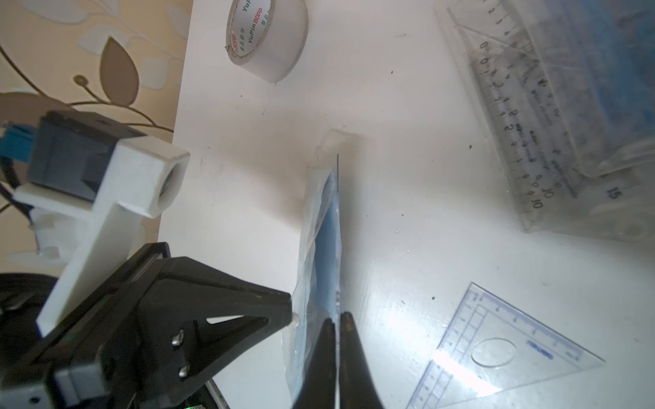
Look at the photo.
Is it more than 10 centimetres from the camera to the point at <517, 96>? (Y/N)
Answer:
Y
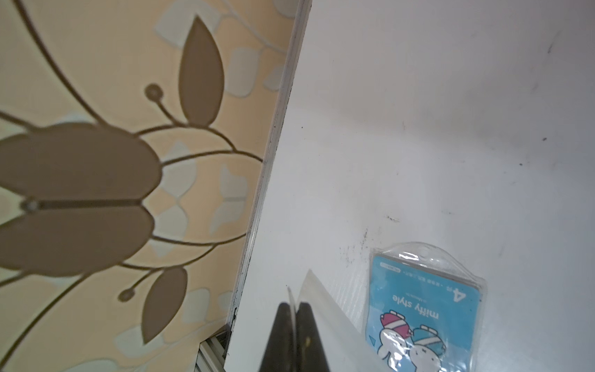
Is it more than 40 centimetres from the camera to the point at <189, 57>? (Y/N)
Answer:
N
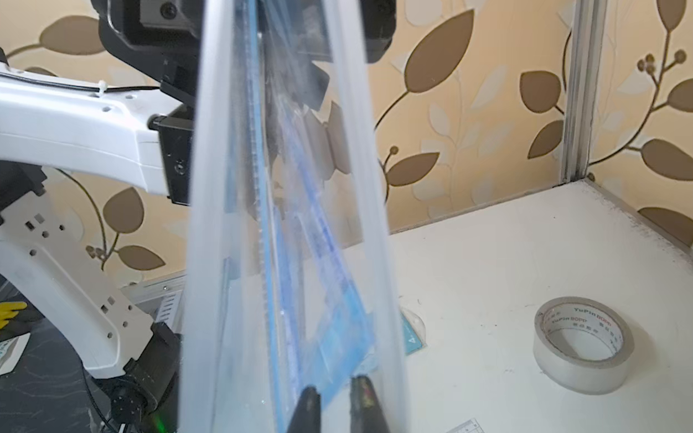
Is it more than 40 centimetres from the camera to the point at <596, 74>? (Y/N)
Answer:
Y
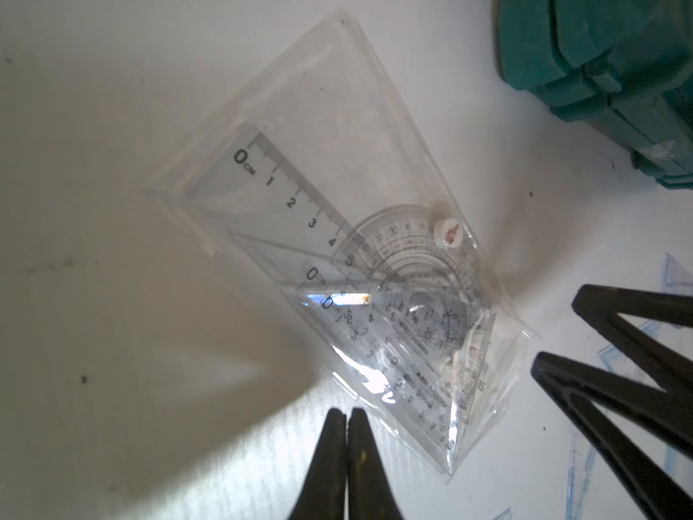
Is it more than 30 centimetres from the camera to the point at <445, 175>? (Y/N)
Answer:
N
